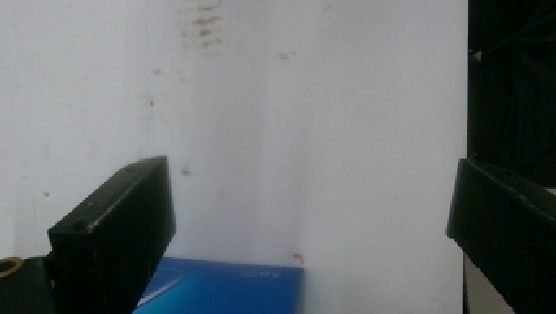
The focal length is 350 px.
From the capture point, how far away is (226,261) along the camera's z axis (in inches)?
13.23

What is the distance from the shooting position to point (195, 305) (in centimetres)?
25.3

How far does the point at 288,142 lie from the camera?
33.0 centimetres

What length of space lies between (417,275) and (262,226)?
146 millimetres

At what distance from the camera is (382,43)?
320 mm

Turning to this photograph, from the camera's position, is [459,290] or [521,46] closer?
[459,290]

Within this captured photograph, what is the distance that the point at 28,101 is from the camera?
36.9cm

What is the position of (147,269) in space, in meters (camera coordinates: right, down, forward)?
(-0.034, 0.029, 0.090)

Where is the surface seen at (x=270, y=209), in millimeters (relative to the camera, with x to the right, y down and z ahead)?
(-7, 49, 331)

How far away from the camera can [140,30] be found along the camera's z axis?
35.2 centimetres

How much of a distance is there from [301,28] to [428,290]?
26.4cm

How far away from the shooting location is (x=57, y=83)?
1.194 ft

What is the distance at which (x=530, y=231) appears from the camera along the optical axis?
0.071m

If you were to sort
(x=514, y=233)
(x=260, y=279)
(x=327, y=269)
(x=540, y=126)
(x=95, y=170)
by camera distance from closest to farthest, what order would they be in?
1. (x=514, y=233)
2. (x=260, y=279)
3. (x=327, y=269)
4. (x=95, y=170)
5. (x=540, y=126)

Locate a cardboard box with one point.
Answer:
[212, 311]

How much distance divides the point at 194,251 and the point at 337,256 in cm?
13.7

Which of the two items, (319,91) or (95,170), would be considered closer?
(319,91)

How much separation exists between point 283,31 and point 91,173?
0.780ft
